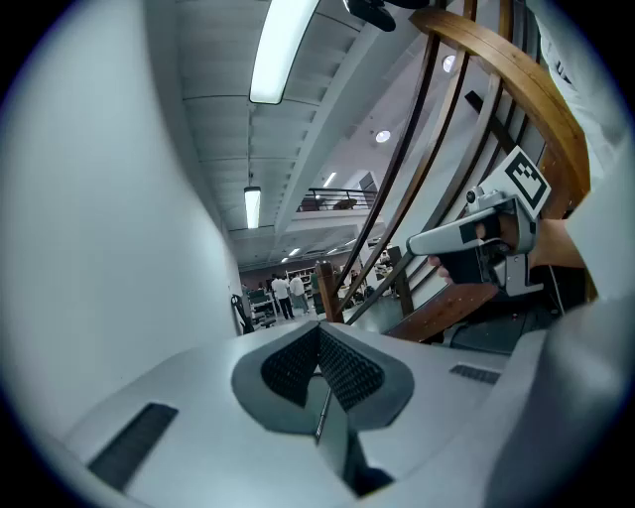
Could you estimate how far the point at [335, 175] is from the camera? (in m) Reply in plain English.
In this image, the depth of the point at [335, 175] is roughly 4.48 m.

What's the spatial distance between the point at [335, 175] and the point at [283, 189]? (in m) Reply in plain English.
A straight line from the point at [335, 175] to the point at [283, 189] would be 2.87 m long.

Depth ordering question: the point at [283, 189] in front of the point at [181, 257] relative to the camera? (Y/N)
N

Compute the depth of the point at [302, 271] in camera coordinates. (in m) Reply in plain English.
From where the picture was taken, the point at [302, 271] is about 5.93 m away.

